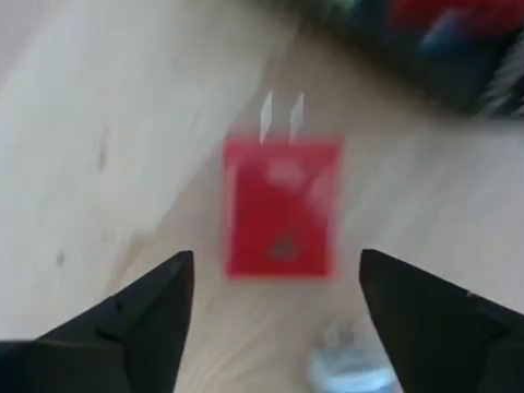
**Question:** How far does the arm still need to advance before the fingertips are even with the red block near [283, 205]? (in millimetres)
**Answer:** 35 mm

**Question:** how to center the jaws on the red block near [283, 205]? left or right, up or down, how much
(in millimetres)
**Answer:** 6 mm to the right; 5 mm up

